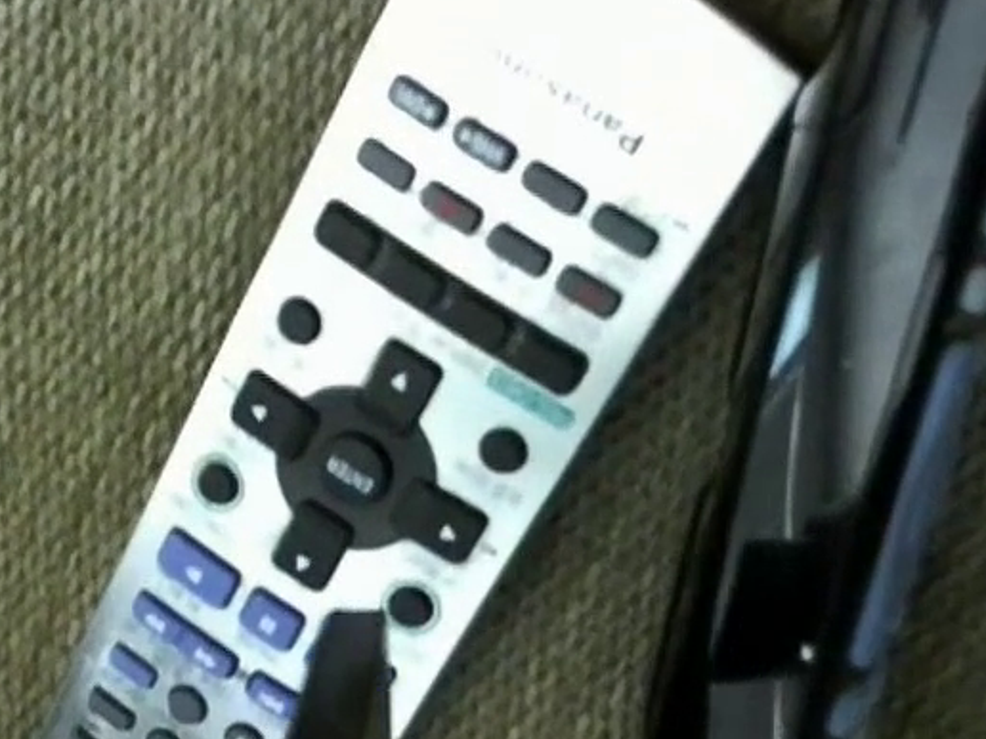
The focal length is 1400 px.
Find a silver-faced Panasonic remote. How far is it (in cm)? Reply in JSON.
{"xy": [562, 105], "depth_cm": 17.7}
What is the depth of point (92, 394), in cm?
22.2
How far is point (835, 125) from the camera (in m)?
0.17
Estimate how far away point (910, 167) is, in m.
0.17
